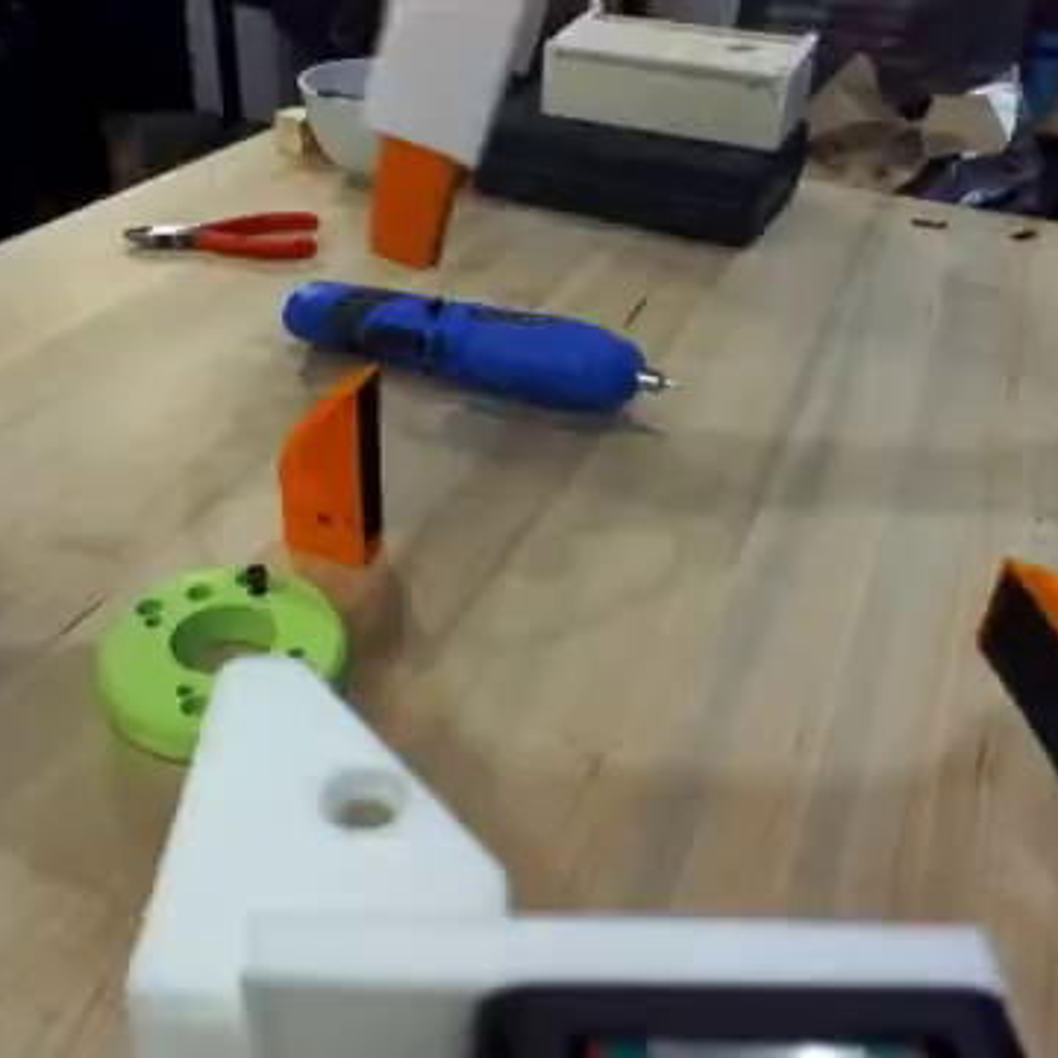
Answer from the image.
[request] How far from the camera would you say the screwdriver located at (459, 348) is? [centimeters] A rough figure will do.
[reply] 57 cm, roughly.
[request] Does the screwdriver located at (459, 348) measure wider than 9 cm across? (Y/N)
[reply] N
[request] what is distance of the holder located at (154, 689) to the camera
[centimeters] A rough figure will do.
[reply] 37 cm or so.
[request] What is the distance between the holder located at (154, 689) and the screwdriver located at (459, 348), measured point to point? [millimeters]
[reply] About 270 mm apart.
